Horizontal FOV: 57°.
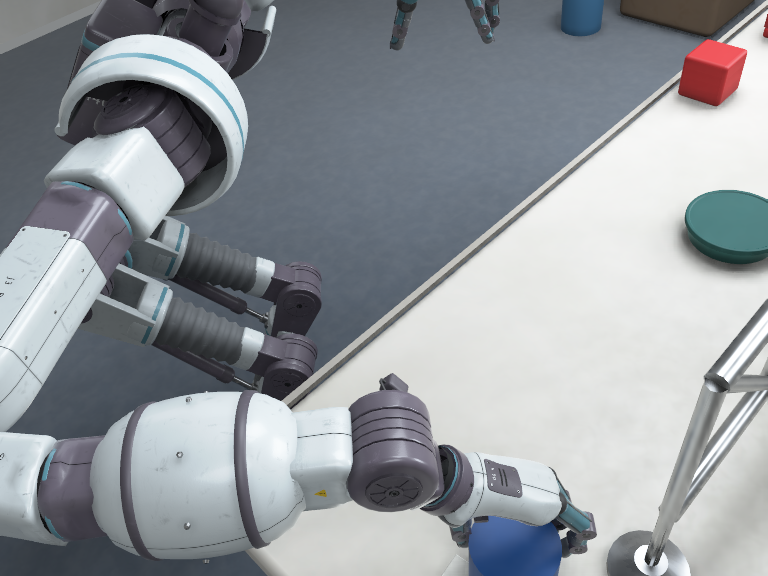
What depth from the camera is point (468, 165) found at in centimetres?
261.8

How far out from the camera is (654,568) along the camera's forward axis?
78.7 cm

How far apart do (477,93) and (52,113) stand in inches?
75.72

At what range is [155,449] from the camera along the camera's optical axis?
58.0 cm

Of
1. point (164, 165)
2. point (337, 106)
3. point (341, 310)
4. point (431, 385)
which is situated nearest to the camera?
point (164, 165)

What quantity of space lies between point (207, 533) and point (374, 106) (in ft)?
8.48

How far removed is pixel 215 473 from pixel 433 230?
1.87m

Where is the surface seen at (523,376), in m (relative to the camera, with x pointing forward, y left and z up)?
(1.025, -0.201, -0.128)

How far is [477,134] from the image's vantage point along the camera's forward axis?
2750 millimetres

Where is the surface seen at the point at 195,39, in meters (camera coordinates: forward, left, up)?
(1.032, 0.274, 0.361)

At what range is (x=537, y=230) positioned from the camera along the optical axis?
1238 millimetres

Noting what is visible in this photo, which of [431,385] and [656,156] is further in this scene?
[656,156]

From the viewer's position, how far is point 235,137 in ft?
3.03

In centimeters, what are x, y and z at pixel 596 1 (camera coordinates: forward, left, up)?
(308.9, -92.5, 124.7)

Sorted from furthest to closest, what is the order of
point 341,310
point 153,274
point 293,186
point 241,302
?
point 293,186, point 341,310, point 241,302, point 153,274

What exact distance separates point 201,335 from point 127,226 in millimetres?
531

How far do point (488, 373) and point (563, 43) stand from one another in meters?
2.54

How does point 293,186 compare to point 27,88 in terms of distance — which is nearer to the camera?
point 293,186

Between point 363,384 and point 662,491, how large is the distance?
0.42 meters

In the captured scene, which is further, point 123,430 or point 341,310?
point 341,310

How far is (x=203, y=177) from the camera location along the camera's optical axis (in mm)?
1046

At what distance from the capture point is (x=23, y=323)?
717 millimetres

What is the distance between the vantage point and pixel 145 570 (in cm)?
166.2
